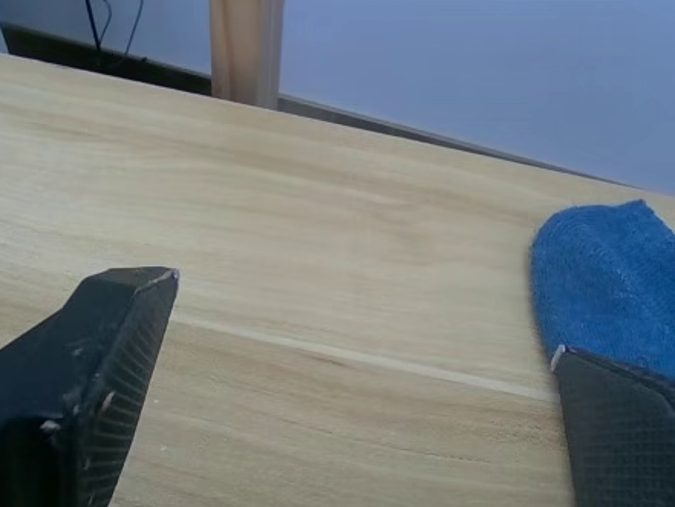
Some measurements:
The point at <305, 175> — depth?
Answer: 265 mm.
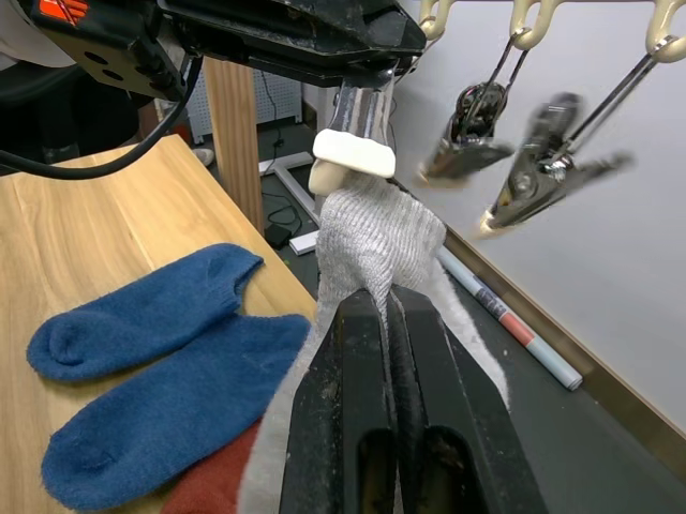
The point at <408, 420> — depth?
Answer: 65 mm.
